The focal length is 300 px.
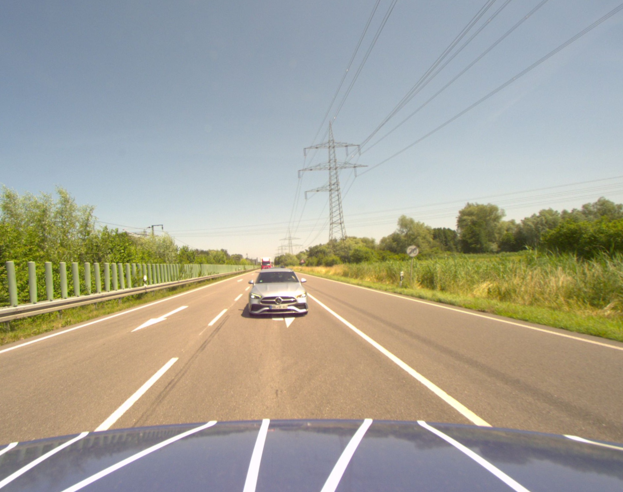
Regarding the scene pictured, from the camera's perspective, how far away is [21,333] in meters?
7.13

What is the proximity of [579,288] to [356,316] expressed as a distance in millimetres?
5987

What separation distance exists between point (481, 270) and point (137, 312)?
1538cm

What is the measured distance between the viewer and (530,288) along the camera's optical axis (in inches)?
440

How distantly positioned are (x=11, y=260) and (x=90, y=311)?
3.10 meters

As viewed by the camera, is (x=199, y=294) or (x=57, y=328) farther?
(x=199, y=294)

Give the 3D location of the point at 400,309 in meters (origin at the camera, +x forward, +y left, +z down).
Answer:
(11.03, -2.99, 2.25)

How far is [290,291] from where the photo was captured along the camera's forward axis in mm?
9524

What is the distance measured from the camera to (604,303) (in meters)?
9.38

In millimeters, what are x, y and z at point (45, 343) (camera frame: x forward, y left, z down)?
(6256, 6440, 2329)

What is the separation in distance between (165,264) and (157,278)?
543cm

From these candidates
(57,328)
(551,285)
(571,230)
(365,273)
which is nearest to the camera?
(57,328)

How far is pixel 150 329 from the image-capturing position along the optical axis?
7.66m

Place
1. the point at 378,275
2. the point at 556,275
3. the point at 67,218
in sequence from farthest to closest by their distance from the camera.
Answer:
the point at 378,275, the point at 67,218, the point at 556,275

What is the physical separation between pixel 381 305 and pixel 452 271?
5475mm

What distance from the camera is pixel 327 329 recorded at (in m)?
7.71

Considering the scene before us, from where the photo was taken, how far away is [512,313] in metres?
9.46

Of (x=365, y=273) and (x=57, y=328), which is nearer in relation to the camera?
(x=57, y=328)

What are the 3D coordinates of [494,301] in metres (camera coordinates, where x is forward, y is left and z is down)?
(12.18, -6.58, 2.11)

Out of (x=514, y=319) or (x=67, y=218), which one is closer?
(x=514, y=319)

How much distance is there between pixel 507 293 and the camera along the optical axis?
11.5 meters

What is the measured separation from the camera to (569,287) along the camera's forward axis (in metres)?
10.5

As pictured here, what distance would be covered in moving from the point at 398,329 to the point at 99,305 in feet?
37.2
